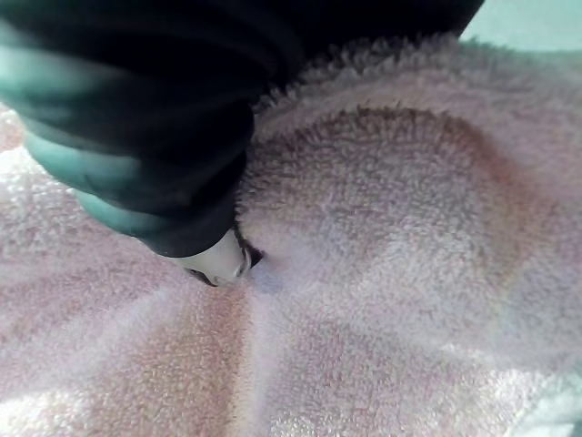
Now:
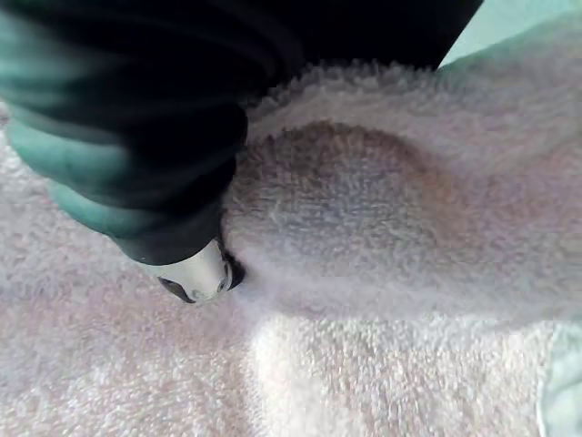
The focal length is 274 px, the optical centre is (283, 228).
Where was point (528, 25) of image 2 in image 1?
out of view
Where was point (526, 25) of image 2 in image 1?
out of view
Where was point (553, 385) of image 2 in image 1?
out of view
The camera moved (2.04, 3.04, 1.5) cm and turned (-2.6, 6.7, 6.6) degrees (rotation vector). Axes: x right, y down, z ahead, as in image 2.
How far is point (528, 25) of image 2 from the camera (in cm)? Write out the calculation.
Match in image 1: out of view, so can't triangulate
Estimated depth ≈ 11.2 cm
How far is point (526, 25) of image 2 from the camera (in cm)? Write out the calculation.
Match in image 1: out of view, so can't triangulate
Estimated depth ≈ 11.3 cm
